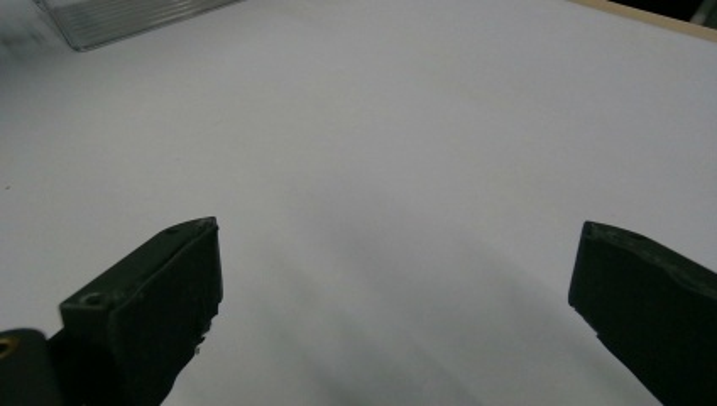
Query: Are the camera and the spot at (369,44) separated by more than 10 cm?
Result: yes
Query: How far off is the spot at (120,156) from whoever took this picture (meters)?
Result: 0.205 m.
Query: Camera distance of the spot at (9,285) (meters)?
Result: It's roughly 0.153 m from the lens.
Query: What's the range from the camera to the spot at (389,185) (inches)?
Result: Roughly 7.4 in.
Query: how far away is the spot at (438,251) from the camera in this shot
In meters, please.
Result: 0.163 m, roughly.
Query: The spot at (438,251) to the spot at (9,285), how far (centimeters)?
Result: approx 18.2 cm
